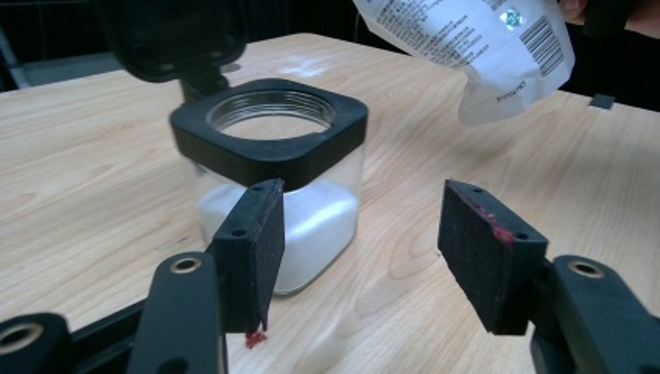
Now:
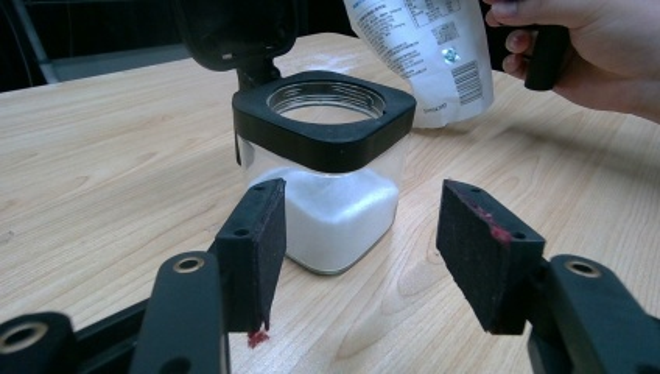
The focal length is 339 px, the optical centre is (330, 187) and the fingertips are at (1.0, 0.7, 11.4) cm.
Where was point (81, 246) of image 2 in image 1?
[17, 273]
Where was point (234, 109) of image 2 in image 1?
[172, 126]
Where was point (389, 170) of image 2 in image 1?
[344, 184]
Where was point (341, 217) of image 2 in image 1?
[291, 236]
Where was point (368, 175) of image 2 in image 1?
[323, 188]
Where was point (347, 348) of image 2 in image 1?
out of view
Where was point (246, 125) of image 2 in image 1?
[184, 143]
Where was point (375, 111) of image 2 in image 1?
[328, 121]
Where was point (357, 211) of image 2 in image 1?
[309, 228]
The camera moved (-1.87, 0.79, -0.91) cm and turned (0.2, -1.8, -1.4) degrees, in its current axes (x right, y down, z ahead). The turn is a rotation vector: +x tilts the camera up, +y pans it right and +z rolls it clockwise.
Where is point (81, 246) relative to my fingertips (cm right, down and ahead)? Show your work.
In image 1: (17, 273)
Lens distortion: small
Corrected for the turn = (17, 273) rotated by (-0.2, 1.8, 1.4) degrees = (34, 265)
Parallax in x = 34 − 81 = -47 px
Pixels from centre = 34 − 330 = -296 px
Depth = (focal length × move right − pixels from centre × move ahead) / parallax = (339 × (-1.87) − (-296) × (-0.91)) / (-47) = (-633.93 − 269.36) / (-47) = -903.29 / (-47) = 19.2 cm
Right of the camera ≈ -14.3 cm
Down from the camera ≈ 3.4 cm
Offset = (right, down, depth) − fingertips = (-14.3, 3.4, 19.2) − (1.0, 0.7, 11.4) = (-15.3, 2.7, 7.8) cm
Between the fingers? no
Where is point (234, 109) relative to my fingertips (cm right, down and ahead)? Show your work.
In image 1: (172, 126)
Lens distortion: small
Corrected for the turn = (172, 126) rotated by (-0.2, 1.8, 1.4) degrees = (186, 124)
Parallax in x = 186 − 234 = -48 px
Pixels from centre = 186 − 330 = -144 px
Depth = (focal length × move right − pixels from centre × move ahead) / parallax = (339 × (-1.87) − (-144) × (-0.91)) / (-48) = (-633.93 − 131.04) / (-48) = -764.97 / (-48) = 15.9 cm
Right of the camera = (x − centre x) × depth / focal length = (234 − 330) × 15.9 / 339 = -4.5 cm
Down from the camera = (y − centre y) × depth / focal length = (109 − 187) × 15.9 / 339 = -3.7 cm
Offset = (right, down, depth) − fingertips = (-4.5, -3.7, 15.9) − (1.0, 0.7, 11.4) = (-5.5, -4.4, 4.5) cm
Between the fingers? no
